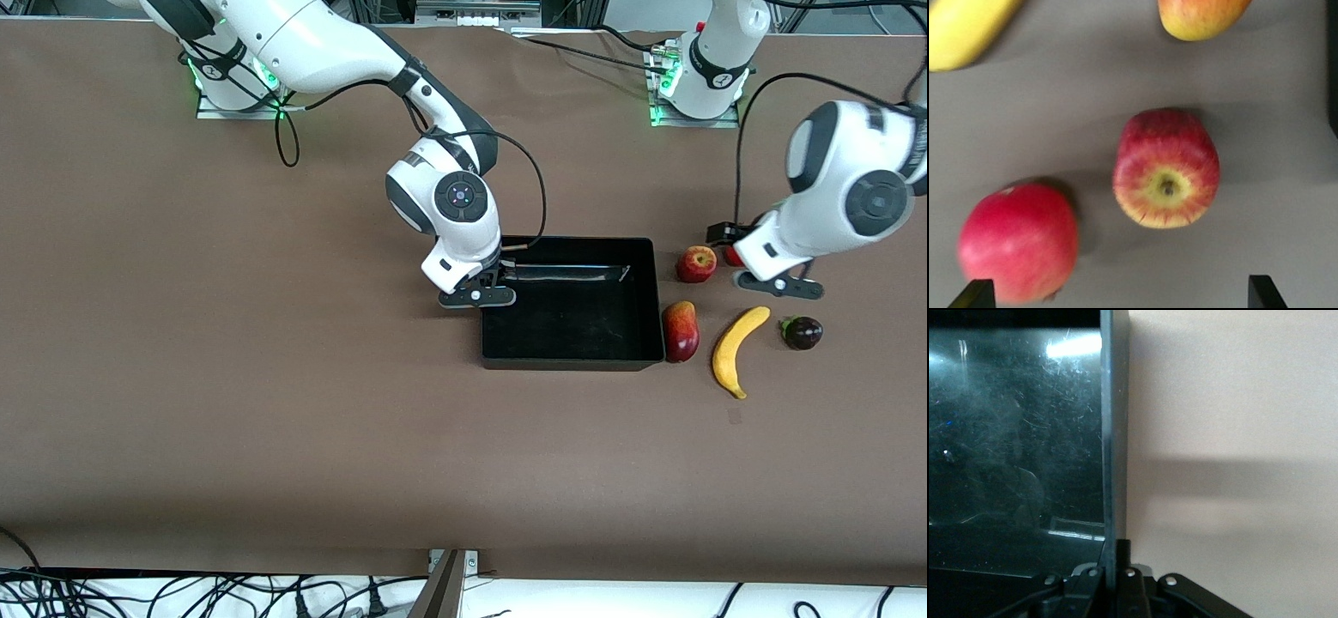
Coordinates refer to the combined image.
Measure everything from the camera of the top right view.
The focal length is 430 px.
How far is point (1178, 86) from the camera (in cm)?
28.9
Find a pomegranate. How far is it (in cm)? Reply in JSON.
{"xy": [1020, 241], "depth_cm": 26.7}
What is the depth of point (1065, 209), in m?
0.298
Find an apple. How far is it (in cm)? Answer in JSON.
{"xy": [1167, 168], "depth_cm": 24.7}
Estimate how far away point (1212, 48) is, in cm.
27.9
